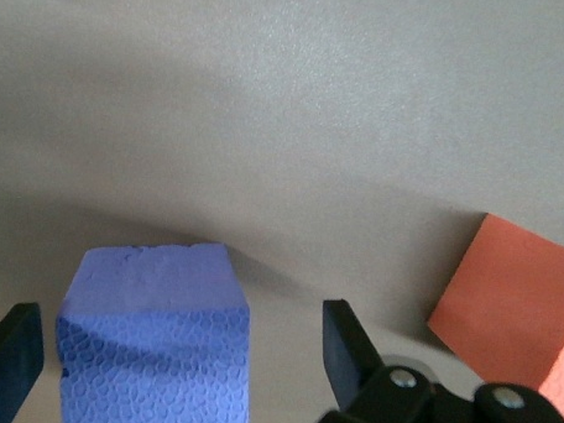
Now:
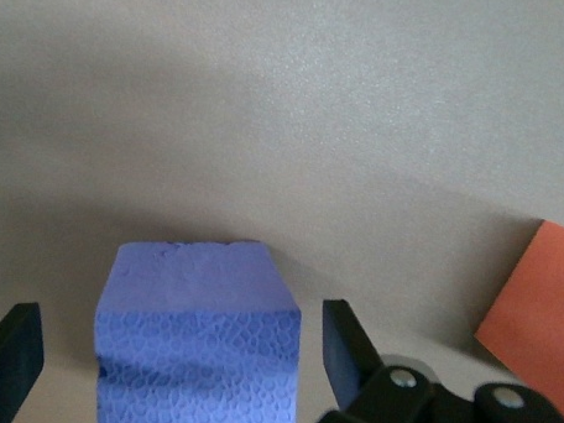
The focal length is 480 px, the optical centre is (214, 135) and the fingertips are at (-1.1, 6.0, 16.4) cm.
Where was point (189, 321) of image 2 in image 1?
[145, 321]
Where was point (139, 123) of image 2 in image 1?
[101, 133]
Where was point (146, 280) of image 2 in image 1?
[107, 283]
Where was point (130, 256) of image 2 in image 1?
[95, 261]
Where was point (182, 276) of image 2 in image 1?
[142, 278]
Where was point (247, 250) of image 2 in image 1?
[207, 251]
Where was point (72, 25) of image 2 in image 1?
[33, 42]
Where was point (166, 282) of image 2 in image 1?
[126, 285]
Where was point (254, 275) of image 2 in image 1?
[210, 275]
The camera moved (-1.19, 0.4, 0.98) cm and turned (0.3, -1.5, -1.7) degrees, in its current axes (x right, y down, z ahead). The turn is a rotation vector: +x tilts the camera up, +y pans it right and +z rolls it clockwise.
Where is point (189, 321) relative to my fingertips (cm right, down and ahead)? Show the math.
Match in image 1: (145, 321)
Lens distortion: small
With the camera's turn undone = (145, 321) rotated by (-0.3, 1.5, 1.7) degrees = (152, 321)
Disparity in x = 152 - 189 = -37 px
Pixels from centre = 152 - 214 = -62 px
Depth = (focal length * move right - pixels from centre * move ahead) / disparity = (480 * (-1.19) - (-62) * 0.98) / (-37) = (-571.2 - (-60.76)) / (-37) = -510.44 / (-37) = 13.8 cm
Right of the camera = (x - centre x) * depth / focal length = (189 - 214) * 13.8 / 480 = -0.7 cm
Down from the camera = (y - centre y) * depth / focal length = (321 - 135) * 13.8 / 480 = 5.3 cm
Offset = (right, down, depth) - fingertips = (-0.7, 5.3, 13.8) - (-1.1, 6.0, 16.4) = (0.4, -0.7, -2.6) cm
Is that point where the fingertips would close? yes
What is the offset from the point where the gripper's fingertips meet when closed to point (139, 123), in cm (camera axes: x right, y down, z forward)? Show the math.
Match in image 1: (101, 133)
Lens distortion: small
With the camera's turn undone = (101, 133) rotated by (-0.3, 1.5, 1.7) degrees = (114, 132)
Disparity in x = 114 - 139 = -25 px
Pixels from centre = 114 - 214 = -100 px
Depth = (focal length * move right - pixels from centre * move ahead) / disparity = (480 * (-1.19) - (-100) * 0.98) / (-25) = (-571.2 - (-98)) / (-25) = -473.2 / (-25) = 18.9 cm
Right of the camera = (x - centre x) * depth / focal length = (139 - 214) * 18.9 / 480 = -3.0 cm
Down from the camera = (y - centre y) * depth / focal length = (123 - 135) * 18.9 / 480 = -0.5 cm
Offset = (right, down, depth) - fingertips = (-3.0, -0.5, 18.9) - (-1.1, 6.0, 16.4) = (-1.9, -6.5, 2.5) cm
Is that point where the fingertips would close? no
